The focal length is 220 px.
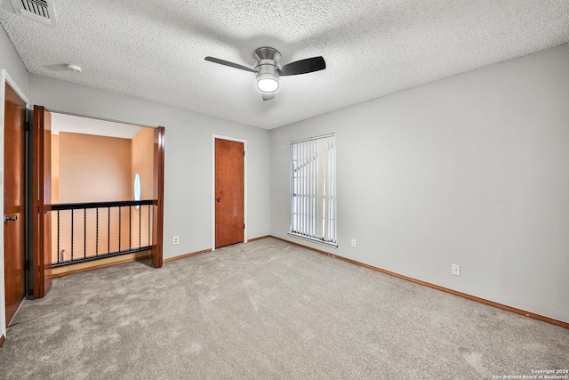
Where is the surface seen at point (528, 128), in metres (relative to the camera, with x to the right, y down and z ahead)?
(2.36, -0.59, 2.09)

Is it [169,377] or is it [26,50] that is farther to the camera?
[26,50]

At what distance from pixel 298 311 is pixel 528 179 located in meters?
2.58

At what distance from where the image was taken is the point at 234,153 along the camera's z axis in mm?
4426

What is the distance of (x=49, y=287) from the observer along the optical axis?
2.54 m

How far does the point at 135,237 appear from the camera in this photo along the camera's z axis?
565 centimetres

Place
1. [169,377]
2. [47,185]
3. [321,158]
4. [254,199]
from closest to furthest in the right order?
[169,377] < [47,185] < [321,158] < [254,199]

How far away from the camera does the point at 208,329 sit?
1.87 metres

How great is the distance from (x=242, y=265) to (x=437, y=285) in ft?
8.54

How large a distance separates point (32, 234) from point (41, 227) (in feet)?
0.81

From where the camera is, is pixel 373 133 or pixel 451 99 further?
pixel 373 133

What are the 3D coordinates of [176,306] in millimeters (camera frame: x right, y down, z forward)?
(-1106, 1193, 2215)

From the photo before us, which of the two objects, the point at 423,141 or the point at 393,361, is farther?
the point at 423,141

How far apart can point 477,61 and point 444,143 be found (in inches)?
33.3

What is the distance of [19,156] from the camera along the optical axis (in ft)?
7.22

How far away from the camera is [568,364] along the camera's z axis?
1524 millimetres

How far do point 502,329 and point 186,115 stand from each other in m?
4.77

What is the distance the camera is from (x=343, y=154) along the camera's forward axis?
358 centimetres

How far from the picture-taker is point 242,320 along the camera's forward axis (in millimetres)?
1994

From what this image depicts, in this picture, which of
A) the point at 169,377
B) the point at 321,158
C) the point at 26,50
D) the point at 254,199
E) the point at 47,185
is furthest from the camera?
the point at 254,199

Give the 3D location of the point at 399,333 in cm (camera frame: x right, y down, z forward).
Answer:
(98, 121, 183)

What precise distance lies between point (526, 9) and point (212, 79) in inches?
111

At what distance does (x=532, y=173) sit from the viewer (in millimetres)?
2072
